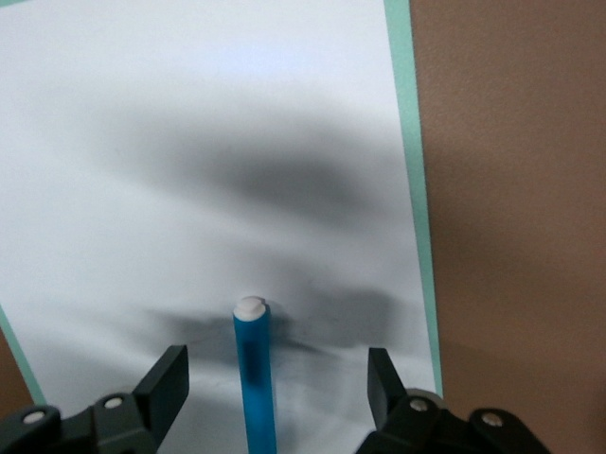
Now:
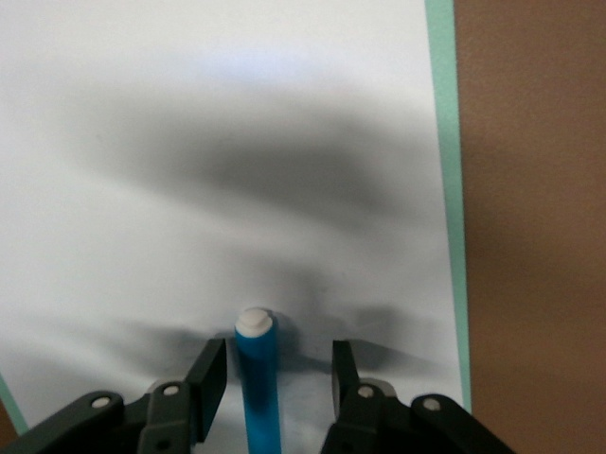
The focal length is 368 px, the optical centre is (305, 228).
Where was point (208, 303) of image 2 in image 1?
[210, 291]
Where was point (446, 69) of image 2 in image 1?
[410, 92]
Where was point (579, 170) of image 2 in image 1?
[524, 176]
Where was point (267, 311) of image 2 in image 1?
[261, 299]
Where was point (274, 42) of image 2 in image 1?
[267, 70]
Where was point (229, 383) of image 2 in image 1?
[227, 364]
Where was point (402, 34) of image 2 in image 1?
[373, 64]
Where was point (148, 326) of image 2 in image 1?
[156, 313]
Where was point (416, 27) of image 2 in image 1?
[384, 58]
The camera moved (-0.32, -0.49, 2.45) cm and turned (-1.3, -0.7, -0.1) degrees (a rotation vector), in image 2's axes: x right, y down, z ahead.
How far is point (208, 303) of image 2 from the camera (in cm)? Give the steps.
Same point in image 1: (210, 291)
Lens distortion: small
Without the rotation = (210, 291) rotated by (1.3, 0.7, 0.1) degrees = (215, 282)
Shift in y = 282 - 303 = -21 px
Pixels from centre = 282 - 228 = 54 px
Depth = (focal length * move down - pixels from centre * move ahead) / shift = (368 * (-0.49) - 54 * 2.45) / (-21) = (-180.32 - 132.3) / (-21) = -312.62 / (-21) = 14.9 cm
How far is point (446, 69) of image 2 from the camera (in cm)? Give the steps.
Same point in image 1: (410, 92)
Lens distortion: small
Without the rotation = (410, 92) rotated by (1.3, 0.7, 0.1) degrees = (416, 82)
Shift in x = 416 - 446 = -30 px
Pixels from centre = 416 - 305 = 111 px
Depth = (focal length * move right - pixels from centre * move ahead) / shift = (368 * (-0.32) - 111 * 2.45) / (-30) = (-117.76 - 271.95) / (-30) = -389.71 / (-30) = 13.0 cm
